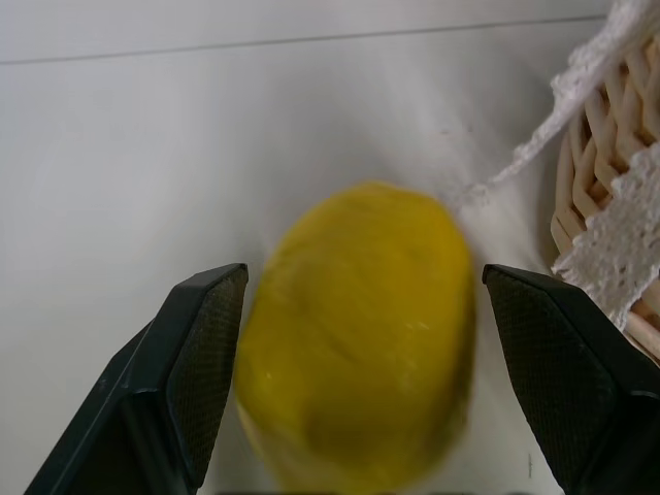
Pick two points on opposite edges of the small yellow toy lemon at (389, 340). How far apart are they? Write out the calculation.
Actual span ≈ 5.0 cm
Endpoints: (243, 329), (474, 347)
Span in pixels = √((474 − 243)² + (347 − 329)²) = 232 px
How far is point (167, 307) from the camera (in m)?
0.071
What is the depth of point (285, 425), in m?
0.072
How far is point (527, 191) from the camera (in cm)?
14.5
